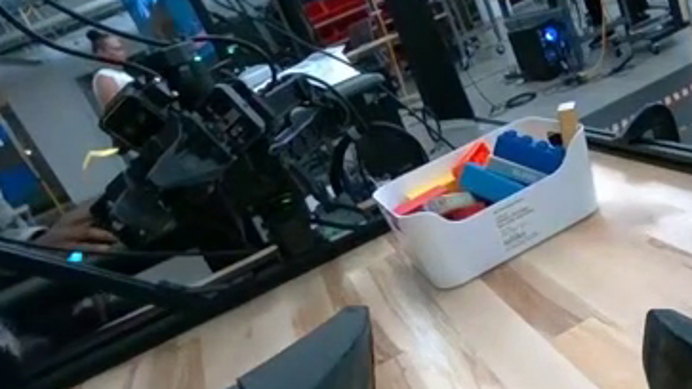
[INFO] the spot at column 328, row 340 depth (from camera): 0.09 m.
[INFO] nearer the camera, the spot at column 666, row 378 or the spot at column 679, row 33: The spot at column 666, row 378.
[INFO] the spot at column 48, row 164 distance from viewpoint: 4.45 m.
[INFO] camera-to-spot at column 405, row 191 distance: 0.64 m.
